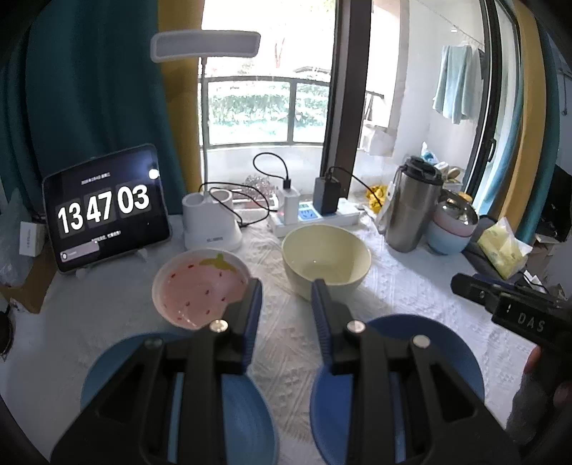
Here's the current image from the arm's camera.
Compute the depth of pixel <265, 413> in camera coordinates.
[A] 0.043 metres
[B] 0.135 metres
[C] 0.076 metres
B

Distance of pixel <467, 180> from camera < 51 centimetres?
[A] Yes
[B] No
B

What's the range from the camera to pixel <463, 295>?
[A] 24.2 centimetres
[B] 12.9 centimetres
B

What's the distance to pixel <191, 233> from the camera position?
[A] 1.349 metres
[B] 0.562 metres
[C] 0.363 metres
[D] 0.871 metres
C

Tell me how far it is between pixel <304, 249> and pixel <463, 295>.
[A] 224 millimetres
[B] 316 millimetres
A

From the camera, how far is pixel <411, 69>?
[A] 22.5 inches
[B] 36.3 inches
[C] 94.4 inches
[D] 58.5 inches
D

